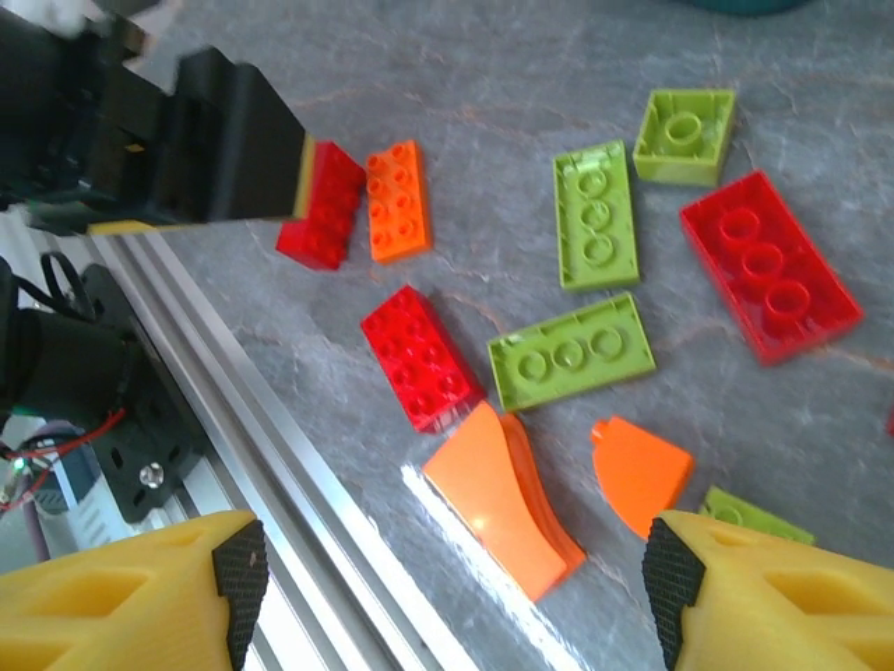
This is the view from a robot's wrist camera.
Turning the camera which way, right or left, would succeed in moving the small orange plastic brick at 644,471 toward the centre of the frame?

right

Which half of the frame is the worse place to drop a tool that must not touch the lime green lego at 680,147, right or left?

right

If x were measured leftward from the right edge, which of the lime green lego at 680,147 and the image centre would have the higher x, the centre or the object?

the centre

